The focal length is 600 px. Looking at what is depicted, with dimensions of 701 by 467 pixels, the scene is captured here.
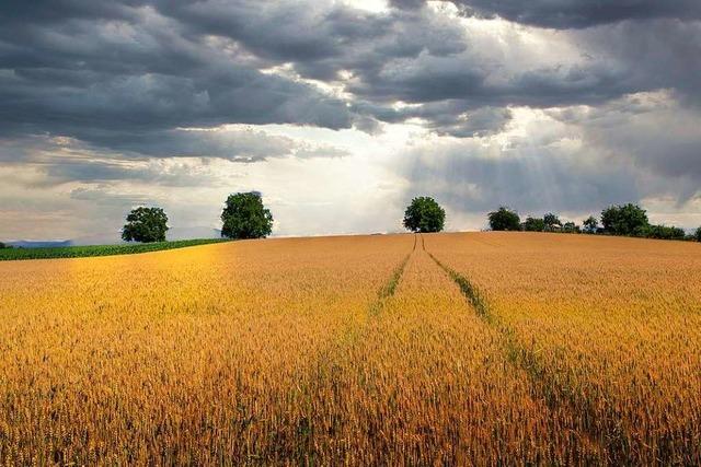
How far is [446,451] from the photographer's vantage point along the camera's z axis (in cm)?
561

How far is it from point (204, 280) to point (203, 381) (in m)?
19.3

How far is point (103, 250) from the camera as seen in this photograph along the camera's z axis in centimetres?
7794

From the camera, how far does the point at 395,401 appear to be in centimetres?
698

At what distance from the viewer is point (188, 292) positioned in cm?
2139

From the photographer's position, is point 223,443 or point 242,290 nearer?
point 223,443

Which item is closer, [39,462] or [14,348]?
[39,462]

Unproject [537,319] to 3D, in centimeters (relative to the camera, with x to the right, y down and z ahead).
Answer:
(407, 188, 1316)

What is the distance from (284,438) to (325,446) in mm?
551

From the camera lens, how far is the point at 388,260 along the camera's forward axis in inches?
1577

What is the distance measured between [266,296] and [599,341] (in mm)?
11029

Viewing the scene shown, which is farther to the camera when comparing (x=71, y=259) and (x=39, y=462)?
(x=71, y=259)

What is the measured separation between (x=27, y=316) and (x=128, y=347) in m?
7.17

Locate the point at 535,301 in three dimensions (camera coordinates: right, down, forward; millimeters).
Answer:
(5285, 1945, 17312)

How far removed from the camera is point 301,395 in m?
7.38

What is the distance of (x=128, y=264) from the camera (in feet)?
152

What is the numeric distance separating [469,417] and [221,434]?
2610 mm

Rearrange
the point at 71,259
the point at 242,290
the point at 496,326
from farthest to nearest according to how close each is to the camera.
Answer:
the point at 71,259, the point at 242,290, the point at 496,326

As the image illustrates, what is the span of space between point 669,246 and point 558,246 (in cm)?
1201

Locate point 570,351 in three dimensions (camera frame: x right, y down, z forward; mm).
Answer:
(3485, 1877, 9594)

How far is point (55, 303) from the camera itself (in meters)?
19.5

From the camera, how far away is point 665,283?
22.5 m

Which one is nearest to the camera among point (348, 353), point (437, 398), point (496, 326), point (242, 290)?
point (437, 398)
